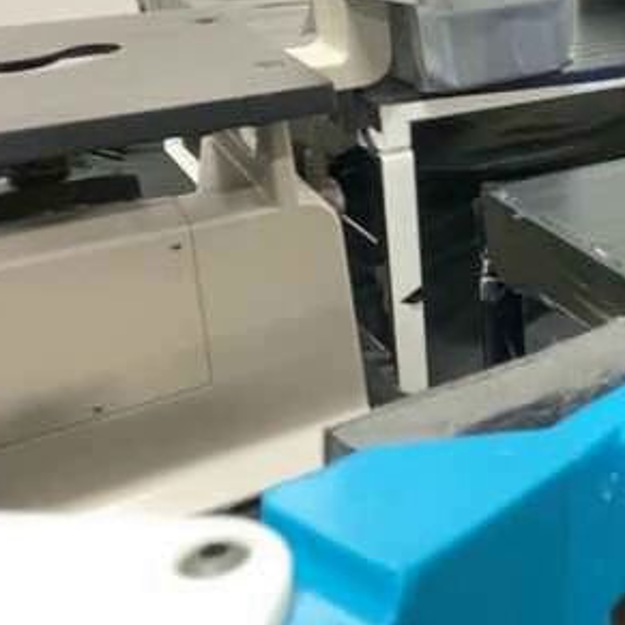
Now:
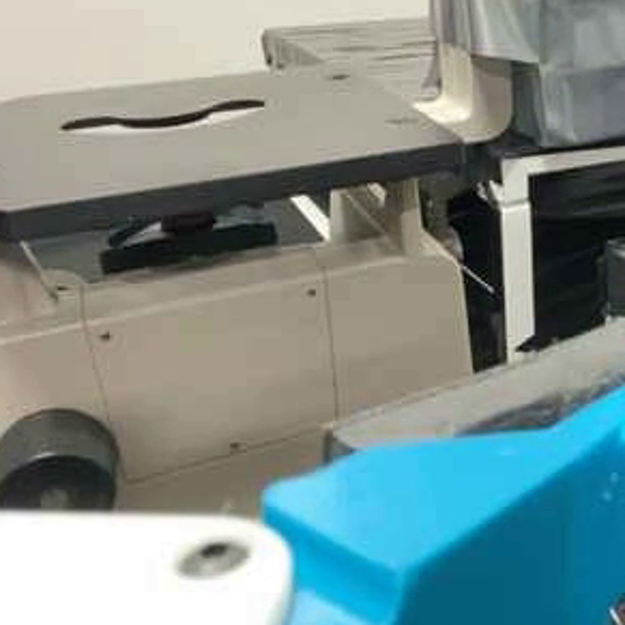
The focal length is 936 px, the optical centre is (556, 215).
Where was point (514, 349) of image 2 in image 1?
[400, 301]
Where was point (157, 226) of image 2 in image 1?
[4, 180]
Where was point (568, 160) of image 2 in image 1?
[450, 105]
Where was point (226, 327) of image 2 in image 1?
[83, 285]
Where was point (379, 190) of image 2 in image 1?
[250, 139]
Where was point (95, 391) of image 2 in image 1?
out of view
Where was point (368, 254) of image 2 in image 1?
[239, 205]
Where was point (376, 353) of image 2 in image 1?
[251, 308]
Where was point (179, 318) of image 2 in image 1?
[29, 276]
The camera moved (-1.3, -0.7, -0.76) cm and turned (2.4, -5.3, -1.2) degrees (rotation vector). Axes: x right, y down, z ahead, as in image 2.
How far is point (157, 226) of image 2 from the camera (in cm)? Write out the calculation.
Match in image 1: (4, 180)
Lens distortion: too large to triangulate
Depth by eye ≈ 40.9 cm
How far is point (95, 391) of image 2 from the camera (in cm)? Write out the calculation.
Match in image 1: out of view, so can't triangulate
Depth by eye ≈ 36.3 cm
